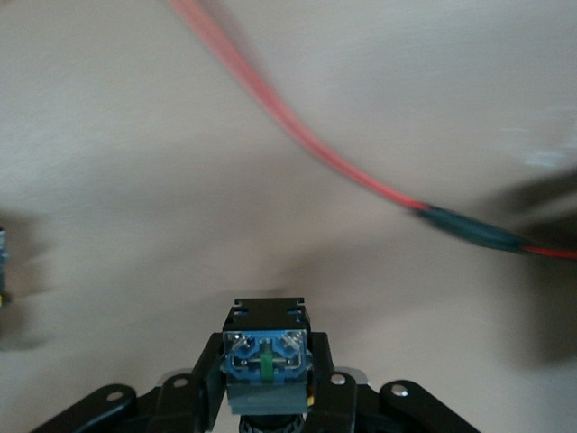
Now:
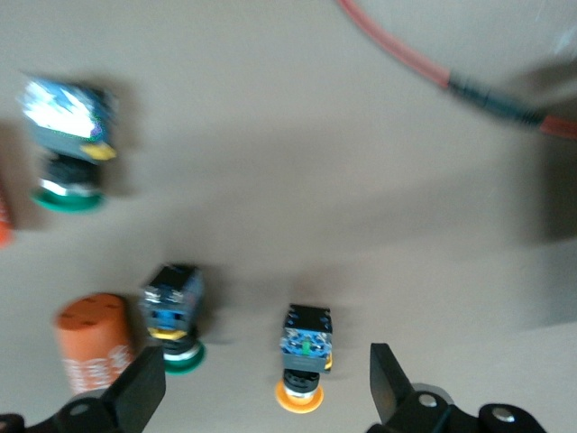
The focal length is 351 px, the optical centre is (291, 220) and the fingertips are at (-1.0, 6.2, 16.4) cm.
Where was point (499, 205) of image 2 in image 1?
[490, 328]
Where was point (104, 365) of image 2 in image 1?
out of view
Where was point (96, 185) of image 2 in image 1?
out of view
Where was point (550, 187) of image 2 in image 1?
[542, 308]
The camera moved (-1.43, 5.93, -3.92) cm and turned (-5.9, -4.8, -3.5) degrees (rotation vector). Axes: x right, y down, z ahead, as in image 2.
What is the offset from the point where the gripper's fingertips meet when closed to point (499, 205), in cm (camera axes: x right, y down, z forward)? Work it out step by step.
In image 1: (490, 328)
Lens distortion: small
Without the rotation = (490, 328) rotated by (5.9, 4.8, 3.5) degrees = (518, 307)
Parallax in y = 307 − 205 = 102 px
Pixels from centre = 307 − 220 = 87 px
Depth = (focal length × move down − pixels from centre × move ahead) / parallax = (351 × 5.93 − 87 × (-3.92)) / 102 = (2081.43 − (-341.04)) / 102 = 2422.47 / 102 = 23.7 cm
Right of the camera ≈ 14.3 cm
Down from the camera ≈ -1.0 cm
From the fingertips = (right, down, depth) − fingertips = (14.3, -1.0, 23.7) − (-1.0, 6.2, 16.4) = (15.3, -7.2, 7.3) cm
Is that point where the fingertips would close? no
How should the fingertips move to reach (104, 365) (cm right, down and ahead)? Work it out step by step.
In image 1: out of view, so can't triangulate
Depth ≈ 26.4 cm
Right of the camera ≈ -14.3 cm
Down from the camera ≈ 11.1 cm
From the fingertips = (right, down, depth) − fingertips = (-14.3, 11.1, 26.4) − (-1.0, 6.2, 16.4) = (-13.3, 4.9, 10.0) cm
Is that point where the fingertips would close? no
